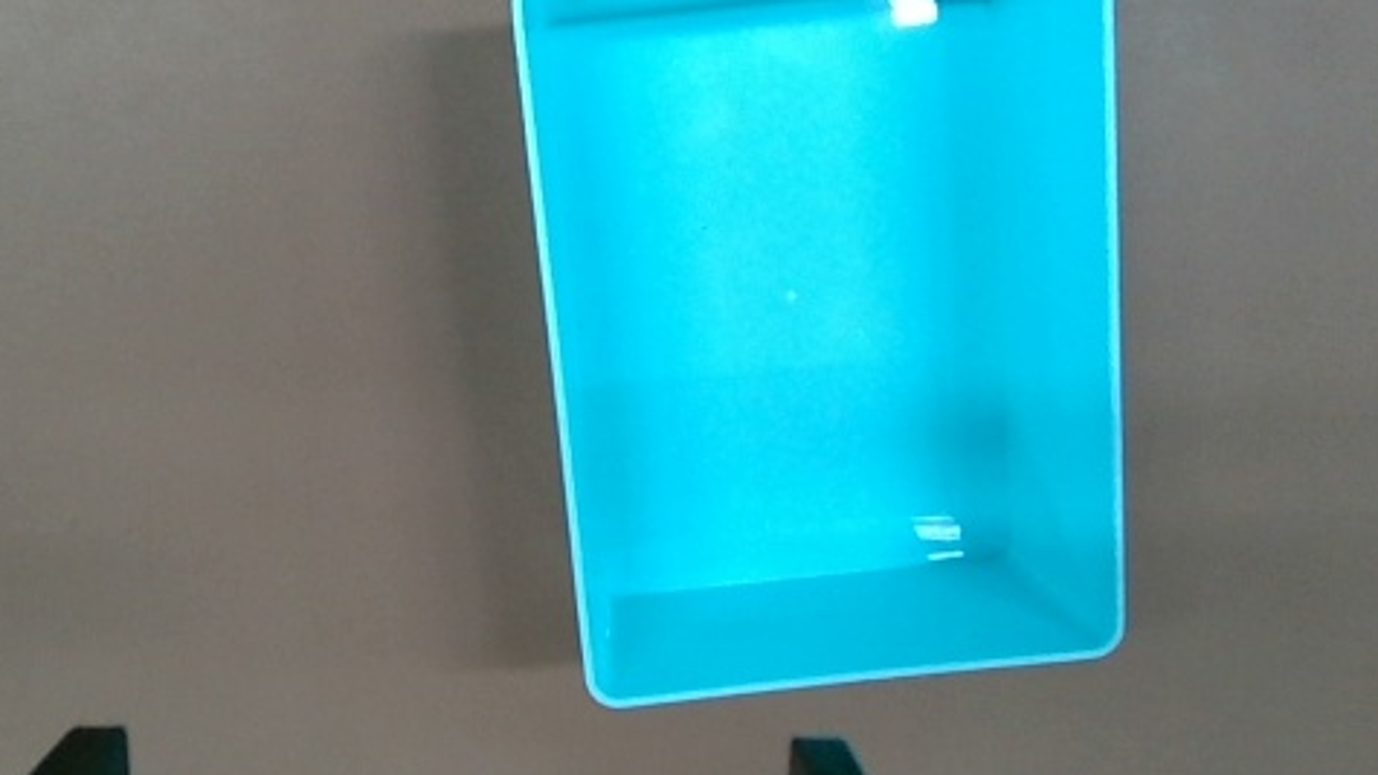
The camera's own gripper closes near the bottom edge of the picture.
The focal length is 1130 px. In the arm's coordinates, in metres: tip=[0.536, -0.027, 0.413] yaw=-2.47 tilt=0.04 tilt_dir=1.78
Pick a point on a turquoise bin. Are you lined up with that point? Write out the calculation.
Turquoise bin: at (822, 155)
Spot straight below the gripper: (528, 342)
Offset right in the picture: about 0.147 m
Offset up in the picture: about 0.092 m
Picture right, in the arm's axes = (cos(yaw), sin(yaw)) = (cos(-2.47), sin(-2.47)) = (-0.783, -0.622)
Picture up, in the arm's axes = (-sin(yaw), cos(yaw)) = (0.622, -0.783)
Move = offset right * picture right + offset up * picture up = 0.147 * (-0.783, -0.622) + 0.092 * (0.622, -0.783) = (-0.058, -0.163) m
Goal = tip + move = (0.536, -0.027) + (-0.058, -0.163) = (0.478, -0.190) m
Distance to move = sqrt((-0.058)^2 + (-0.163)^2) = 0.173 m
Lined up (within 0.02 m)? 0.173 >= 0.02, so no
